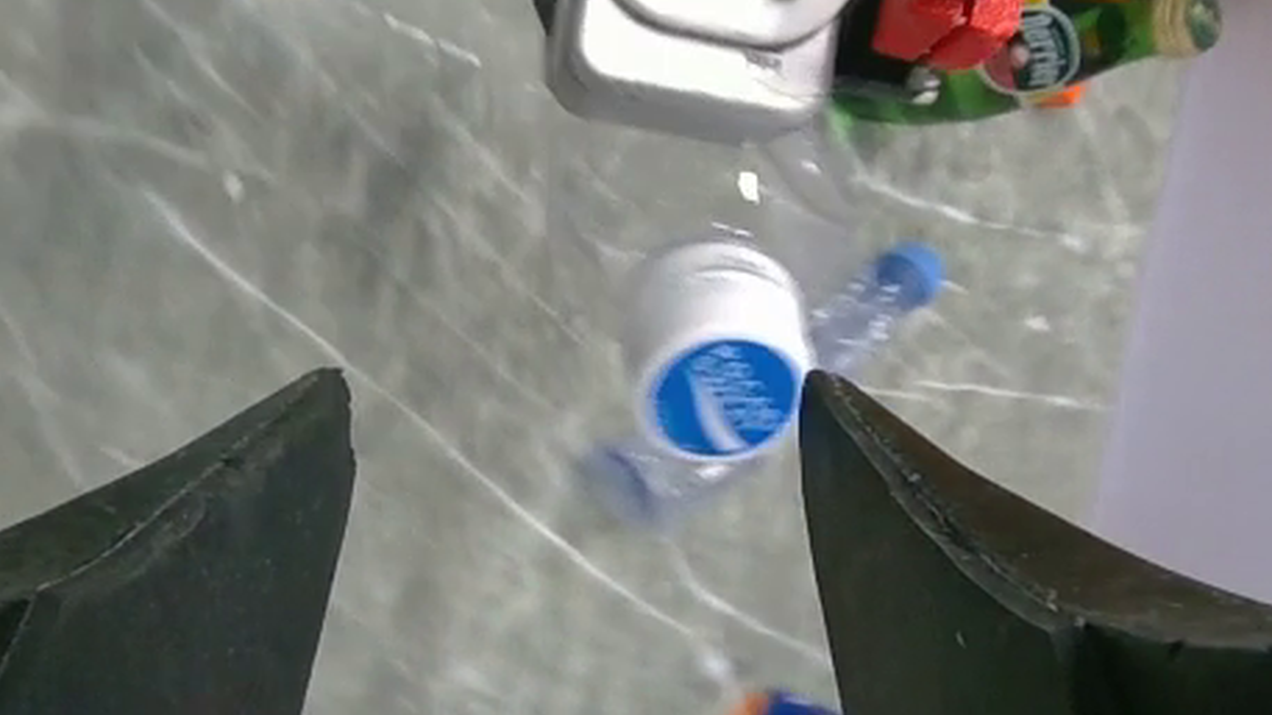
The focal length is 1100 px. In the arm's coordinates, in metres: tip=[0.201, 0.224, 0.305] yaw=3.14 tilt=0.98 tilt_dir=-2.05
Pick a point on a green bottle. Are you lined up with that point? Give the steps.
Green bottle: pixel (1075, 34)
Going straight down, the gripper lands at: (143, 281)
Offset right in the image ≈ 0.342 m
Offset up in the image ≈ 0.100 m
Image right, in the arm's axes = (cos(yaw), sin(yaw)) = (cos(3.14), sin(3.14)) = (-1.000, 0.002)
Image up, in the arm's axes = (-sin(yaw), cos(yaw)) = (-0.002, -1.000)
Move = offset right · image right + offset up · image up = 0.342 · (-1.000, 0.002) + 0.100 · (-0.002, -1.000) = (-0.342, -0.099) m
Target = tip + move = (0.201, 0.224) + (-0.342, -0.099) = (-0.141, 0.125) m
Length of the move = √((-0.342)² + (-0.099)²) = 0.356 m
Lined up (within 0.02 m)? 0.356 ≥ 0.02, so no
